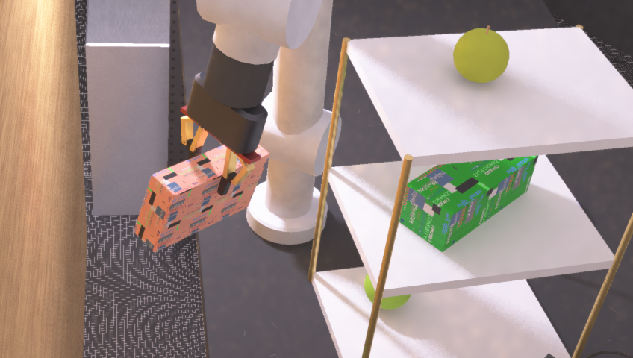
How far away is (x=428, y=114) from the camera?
1.14m

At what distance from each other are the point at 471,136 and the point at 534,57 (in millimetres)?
206

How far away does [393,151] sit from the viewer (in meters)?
1.79

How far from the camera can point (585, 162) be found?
5.979ft

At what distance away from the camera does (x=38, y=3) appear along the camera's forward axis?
132.5cm

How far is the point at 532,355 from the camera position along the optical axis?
4.695ft

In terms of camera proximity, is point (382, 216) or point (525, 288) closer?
point (382, 216)

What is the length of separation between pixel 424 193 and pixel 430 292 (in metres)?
0.30

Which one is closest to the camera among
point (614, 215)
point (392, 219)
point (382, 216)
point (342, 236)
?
point (392, 219)

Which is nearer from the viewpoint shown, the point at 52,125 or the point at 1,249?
the point at 1,249

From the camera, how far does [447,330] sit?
1.45 m

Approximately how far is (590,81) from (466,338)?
42.8 cm

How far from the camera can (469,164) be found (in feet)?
4.30

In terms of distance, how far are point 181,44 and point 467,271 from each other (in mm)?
944

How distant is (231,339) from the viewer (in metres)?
1.41

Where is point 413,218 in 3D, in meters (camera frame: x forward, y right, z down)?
(1.282, 0.125, 0.051)

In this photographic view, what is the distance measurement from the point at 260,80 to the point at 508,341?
23.18 inches

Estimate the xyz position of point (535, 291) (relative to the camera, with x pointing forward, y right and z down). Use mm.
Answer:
(1552, 341, 176)

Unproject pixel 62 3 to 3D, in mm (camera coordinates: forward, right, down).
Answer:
(1801, -460, -318)

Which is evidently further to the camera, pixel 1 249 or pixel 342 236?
pixel 342 236

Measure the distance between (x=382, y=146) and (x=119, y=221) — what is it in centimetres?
115.0

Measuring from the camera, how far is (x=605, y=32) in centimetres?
373.0

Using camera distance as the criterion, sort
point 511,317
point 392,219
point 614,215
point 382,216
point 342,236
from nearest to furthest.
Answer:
point 392,219 → point 382,216 → point 511,317 → point 342,236 → point 614,215
